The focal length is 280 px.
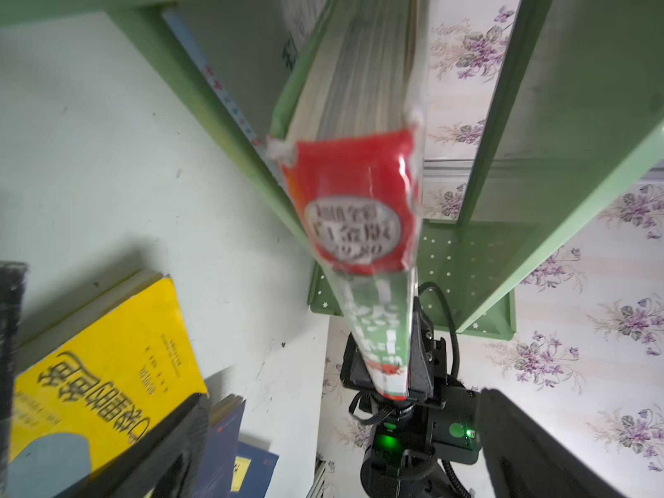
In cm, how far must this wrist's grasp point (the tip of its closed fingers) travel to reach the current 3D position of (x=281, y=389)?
41.2

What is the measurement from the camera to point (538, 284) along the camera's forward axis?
25.10 inches

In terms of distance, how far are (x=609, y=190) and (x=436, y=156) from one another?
0.627 metres

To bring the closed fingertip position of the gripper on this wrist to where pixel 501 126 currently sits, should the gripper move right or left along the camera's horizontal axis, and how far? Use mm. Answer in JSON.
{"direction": "right", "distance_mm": 174}

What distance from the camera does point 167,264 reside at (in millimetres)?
243

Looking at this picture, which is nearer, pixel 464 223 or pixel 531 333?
pixel 464 223

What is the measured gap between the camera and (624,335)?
1.904ft

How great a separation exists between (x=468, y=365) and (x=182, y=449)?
72.8 cm

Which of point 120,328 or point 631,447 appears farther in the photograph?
point 631,447

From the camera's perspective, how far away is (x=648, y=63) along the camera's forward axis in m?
0.081

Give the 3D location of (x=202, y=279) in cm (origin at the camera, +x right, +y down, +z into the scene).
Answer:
(-12.6, 2.7, 28.2)

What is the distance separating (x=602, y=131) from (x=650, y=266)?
2.504 feet

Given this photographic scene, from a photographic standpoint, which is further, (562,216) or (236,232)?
(236,232)

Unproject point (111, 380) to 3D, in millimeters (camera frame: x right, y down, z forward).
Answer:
(-142, 79, 188)

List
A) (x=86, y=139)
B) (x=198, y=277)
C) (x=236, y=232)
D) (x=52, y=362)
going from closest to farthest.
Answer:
(x=52, y=362) → (x=86, y=139) → (x=198, y=277) → (x=236, y=232)

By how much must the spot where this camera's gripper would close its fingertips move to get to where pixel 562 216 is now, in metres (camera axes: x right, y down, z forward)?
(0.105, -0.064, 0.032)

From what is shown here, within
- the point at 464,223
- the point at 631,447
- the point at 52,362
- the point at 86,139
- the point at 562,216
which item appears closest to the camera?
the point at 562,216

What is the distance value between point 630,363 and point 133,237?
2.962ft

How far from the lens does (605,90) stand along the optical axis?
0.337 feet

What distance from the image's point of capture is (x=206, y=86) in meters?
0.100

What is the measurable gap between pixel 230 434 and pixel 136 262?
19.1 centimetres

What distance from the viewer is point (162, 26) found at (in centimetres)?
8.3

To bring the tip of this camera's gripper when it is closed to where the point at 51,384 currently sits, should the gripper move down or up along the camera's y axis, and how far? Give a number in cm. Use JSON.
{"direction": "down", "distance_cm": 1.9}

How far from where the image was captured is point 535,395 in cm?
62.2

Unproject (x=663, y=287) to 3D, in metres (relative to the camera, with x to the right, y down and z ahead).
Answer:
(0.715, 0.077, 0.566)

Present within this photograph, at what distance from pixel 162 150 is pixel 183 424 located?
211mm

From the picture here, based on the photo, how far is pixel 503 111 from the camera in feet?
0.902
